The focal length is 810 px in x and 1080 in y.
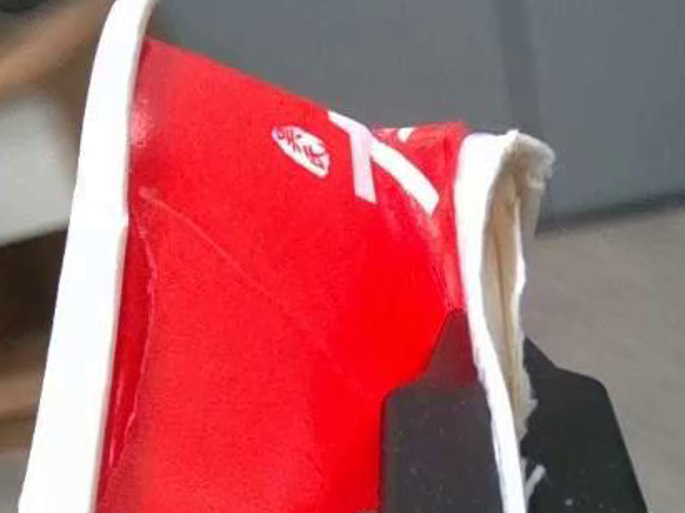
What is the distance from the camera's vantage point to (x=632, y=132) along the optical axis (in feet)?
3.881

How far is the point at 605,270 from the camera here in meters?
1.143

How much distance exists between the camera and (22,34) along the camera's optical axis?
122.2 centimetres

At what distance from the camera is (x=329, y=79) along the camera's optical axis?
1272 mm

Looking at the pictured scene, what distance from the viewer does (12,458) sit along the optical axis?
127.7cm

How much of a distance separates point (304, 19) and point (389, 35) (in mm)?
130

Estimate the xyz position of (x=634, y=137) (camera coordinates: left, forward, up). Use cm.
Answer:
(-43.6, 118.7, 13.3)

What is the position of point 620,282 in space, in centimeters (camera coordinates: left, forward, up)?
(-39.3, 111.3, -2.7)

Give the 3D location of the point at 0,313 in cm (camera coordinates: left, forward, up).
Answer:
(56.6, 139.8, -7.5)

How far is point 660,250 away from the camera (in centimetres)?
113.4

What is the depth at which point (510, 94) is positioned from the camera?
120.9 centimetres

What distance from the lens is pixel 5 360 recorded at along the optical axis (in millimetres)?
1365

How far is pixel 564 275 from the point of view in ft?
3.812

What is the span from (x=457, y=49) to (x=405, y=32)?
0.257 ft
